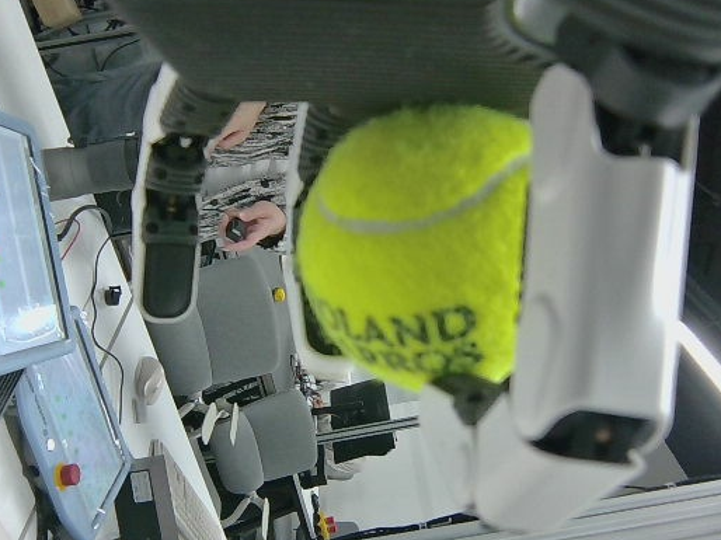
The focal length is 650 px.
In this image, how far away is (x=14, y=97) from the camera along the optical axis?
103.4 centimetres

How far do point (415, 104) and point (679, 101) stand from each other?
47 millimetres

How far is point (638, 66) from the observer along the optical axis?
6.9 cm

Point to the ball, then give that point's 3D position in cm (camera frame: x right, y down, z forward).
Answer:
(413, 253), at (0.9, -0.3, 11.0)

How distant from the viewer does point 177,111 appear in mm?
158

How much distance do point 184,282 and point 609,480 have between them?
145 mm

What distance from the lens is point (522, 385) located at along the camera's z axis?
0.083 metres

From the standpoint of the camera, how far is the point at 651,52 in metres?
0.068

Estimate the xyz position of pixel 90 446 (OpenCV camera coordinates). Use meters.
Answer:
(-0.400, 0.262, 0.962)

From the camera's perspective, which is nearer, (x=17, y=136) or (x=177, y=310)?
(x=177, y=310)

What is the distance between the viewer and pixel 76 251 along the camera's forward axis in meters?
1.097

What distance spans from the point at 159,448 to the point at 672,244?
134.0 centimetres

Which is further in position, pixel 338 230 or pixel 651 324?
pixel 338 230

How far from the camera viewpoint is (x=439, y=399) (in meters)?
0.110

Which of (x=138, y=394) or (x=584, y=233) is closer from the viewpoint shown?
(x=584, y=233)

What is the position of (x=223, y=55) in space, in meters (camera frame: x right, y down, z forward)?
(-0.020, -0.032, 0.096)

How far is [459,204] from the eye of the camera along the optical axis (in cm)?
10.8

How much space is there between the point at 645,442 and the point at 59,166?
1.051m
